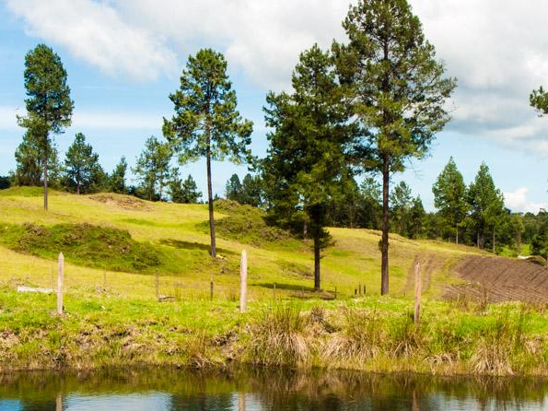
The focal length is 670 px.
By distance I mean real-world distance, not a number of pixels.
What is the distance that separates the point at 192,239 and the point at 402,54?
3384cm

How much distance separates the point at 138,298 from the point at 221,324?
643cm

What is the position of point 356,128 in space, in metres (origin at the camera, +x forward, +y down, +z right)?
(38.45, -4.39, 4.75)

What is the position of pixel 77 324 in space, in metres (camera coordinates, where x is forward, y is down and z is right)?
(21.05, 3.68, -6.02)

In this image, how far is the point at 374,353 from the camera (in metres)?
19.7

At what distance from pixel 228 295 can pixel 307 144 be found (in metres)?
19.3

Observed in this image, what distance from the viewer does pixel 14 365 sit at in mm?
19241

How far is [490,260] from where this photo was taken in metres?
71.1

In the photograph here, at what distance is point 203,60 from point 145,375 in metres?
41.6

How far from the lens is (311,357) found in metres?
19.9

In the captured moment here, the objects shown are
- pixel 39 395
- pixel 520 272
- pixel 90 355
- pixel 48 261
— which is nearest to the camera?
pixel 39 395

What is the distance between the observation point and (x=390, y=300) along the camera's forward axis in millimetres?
25760

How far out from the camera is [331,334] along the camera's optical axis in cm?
2069

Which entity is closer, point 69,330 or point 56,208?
point 69,330

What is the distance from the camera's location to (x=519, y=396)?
54.1 ft

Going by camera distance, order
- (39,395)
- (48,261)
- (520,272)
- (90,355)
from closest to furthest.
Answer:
(39,395) < (90,355) < (48,261) < (520,272)

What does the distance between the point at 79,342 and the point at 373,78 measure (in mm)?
22795

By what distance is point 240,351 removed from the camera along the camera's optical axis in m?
20.5

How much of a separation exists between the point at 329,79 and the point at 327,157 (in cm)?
784

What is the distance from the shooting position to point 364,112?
36.3 metres

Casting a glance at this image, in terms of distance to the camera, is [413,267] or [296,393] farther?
[413,267]

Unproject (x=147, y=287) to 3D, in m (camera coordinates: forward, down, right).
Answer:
(37.45, 4.55, -6.92)

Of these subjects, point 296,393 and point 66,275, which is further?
point 66,275
